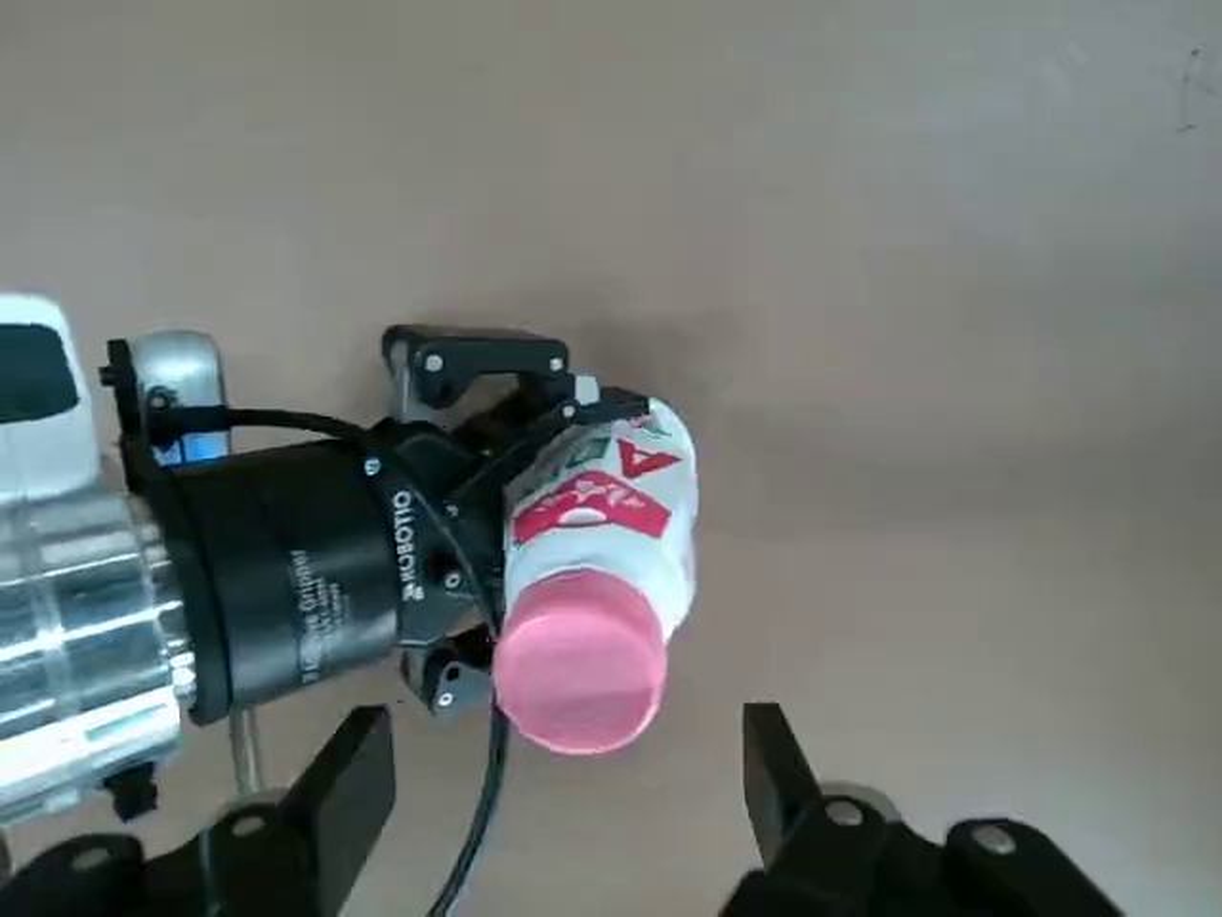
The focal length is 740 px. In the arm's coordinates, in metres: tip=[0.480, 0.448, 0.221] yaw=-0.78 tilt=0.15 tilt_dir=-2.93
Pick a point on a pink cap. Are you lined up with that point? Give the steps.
Pink cap: at (581, 667)
Where the gripper would land: (581, 687)
Gap right in the picture ≈ 0.001 m
Gap up in the picture ≈ 0.005 m
Picture right, in the arm's axes = (cos(yaw), sin(yaw)) = (cos(-0.78), sin(-0.78)) = (0.711, -0.703)
Picture up, in the arm's axes = (-sin(yaw), cos(yaw)) = (0.703, 0.711)
Move = gap right × picture right + gap up × picture up = 0.001 × (0.711, -0.703) + 0.005 × (0.703, 0.711) = (0.004, 0.003) m
Goal = tip + move = (0.480, 0.448) + (0.004, 0.003) = (0.484, 0.451) m
Length of the move = √(0.004² + 0.003²) = 0.005 m
Lined up (within 0.02 m)? 0.005 < 0.02, so yes
